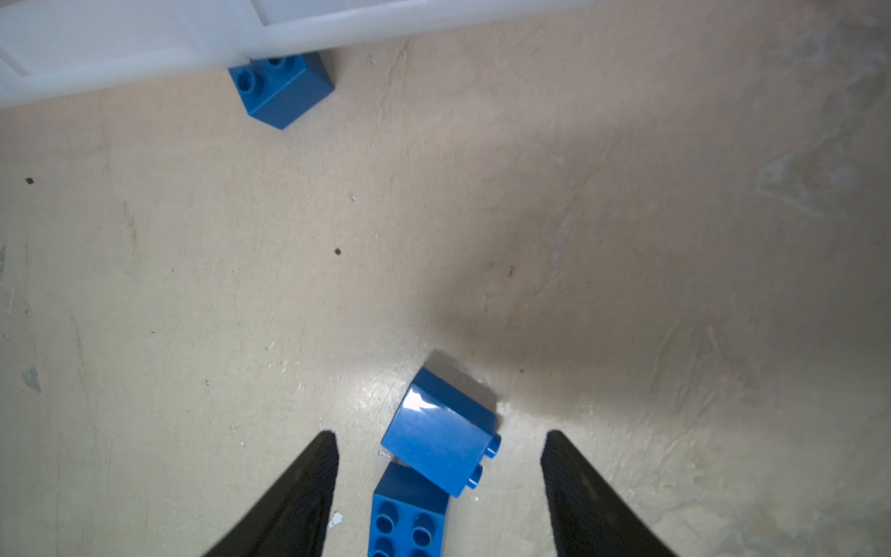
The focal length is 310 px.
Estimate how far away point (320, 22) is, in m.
0.102
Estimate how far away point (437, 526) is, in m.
0.130
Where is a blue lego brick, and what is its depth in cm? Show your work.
Location: (441, 436)
Endpoints: (399, 406), (481, 460)
Size in the image = sqrt((481 - 399)^2 + (460 - 406)^2) = 98 px
Real size: about 3.8 cm
Depth = focal length * real size / size in the image = 310 * 3.8 / 98 = 12.0 cm
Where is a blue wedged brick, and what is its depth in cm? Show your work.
Location: (409, 503)
Endpoints: (372, 508), (444, 515)
Size in the image = sqrt((444 - 372)^2 + (515 - 508)^2) = 72 px
Real size: about 3.1 cm
Depth = focal length * real size / size in the image = 310 * 3.1 / 72 = 13.3 cm
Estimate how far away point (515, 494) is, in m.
0.140
